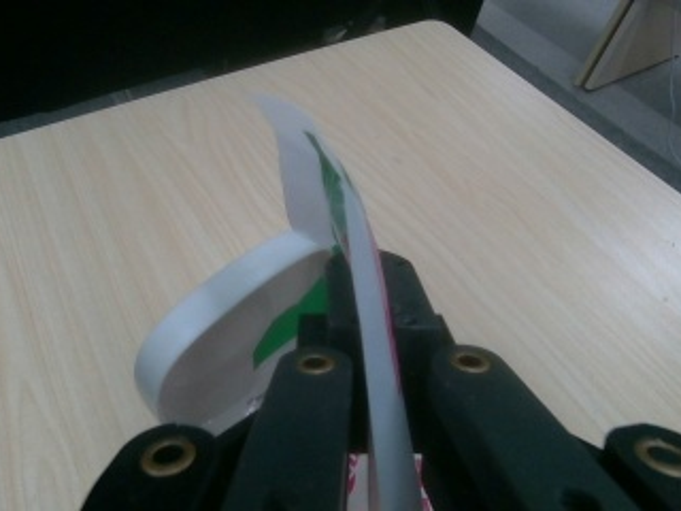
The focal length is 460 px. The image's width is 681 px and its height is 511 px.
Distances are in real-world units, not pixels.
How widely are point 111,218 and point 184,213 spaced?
0.054m

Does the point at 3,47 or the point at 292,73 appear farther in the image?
the point at 3,47

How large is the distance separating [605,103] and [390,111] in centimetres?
143.1

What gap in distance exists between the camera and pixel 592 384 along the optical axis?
309 mm

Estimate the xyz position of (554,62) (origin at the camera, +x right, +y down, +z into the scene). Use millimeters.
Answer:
(760, -686, 1671)

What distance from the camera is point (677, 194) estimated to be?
42.3 cm

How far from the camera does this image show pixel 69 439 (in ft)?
0.842

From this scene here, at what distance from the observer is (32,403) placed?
0.870ft

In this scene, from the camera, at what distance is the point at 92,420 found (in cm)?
26.4

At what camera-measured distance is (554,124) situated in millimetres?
465

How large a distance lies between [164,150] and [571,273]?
0.345 metres

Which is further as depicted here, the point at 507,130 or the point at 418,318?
the point at 507,130

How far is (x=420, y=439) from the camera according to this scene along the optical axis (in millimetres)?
72

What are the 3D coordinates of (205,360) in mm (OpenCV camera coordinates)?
(-36, 28, 120)

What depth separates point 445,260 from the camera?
35.5 cm

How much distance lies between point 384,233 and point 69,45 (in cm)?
76.1

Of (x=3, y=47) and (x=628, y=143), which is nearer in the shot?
(x=3, y=47)

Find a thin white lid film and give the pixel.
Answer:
[373, 322]
